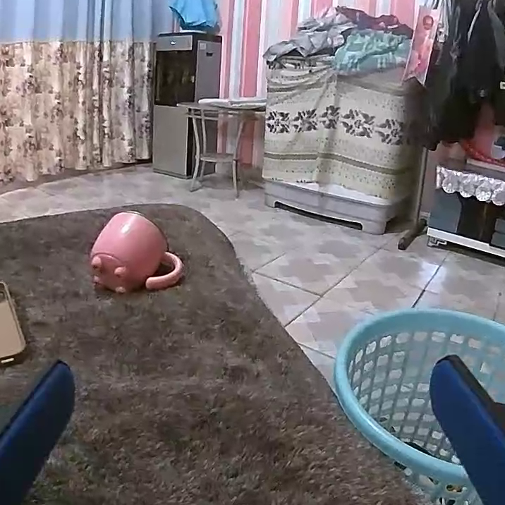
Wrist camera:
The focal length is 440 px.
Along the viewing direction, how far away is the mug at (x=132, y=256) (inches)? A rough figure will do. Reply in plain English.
In camera coordinates, the mug at (x=132, y=256) has a depth of 18 inches.

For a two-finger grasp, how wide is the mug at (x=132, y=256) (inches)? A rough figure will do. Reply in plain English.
The breadth of the mug at (x=132, y=256) is about 4 inches.

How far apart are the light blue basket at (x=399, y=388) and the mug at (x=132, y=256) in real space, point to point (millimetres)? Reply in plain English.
The segment joining the light blue basket at (x=399, y=388) and the mug at (x=132, y=256) has a length of 342 millimetres.

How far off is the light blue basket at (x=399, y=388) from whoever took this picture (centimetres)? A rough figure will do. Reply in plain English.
Relative to the camera, the light blue basket at (x=399, y=388) sits at a depth of 47 centimetres.

